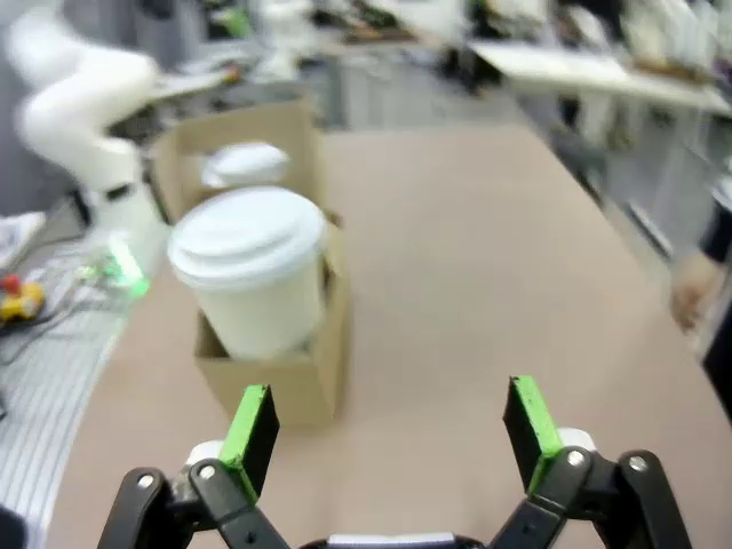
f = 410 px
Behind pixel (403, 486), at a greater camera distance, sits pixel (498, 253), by 7 inches.
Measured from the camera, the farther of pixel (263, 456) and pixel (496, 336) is pixel (496, 336).
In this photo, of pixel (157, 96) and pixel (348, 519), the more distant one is pixel (157, 96).
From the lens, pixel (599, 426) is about 11 inches away.
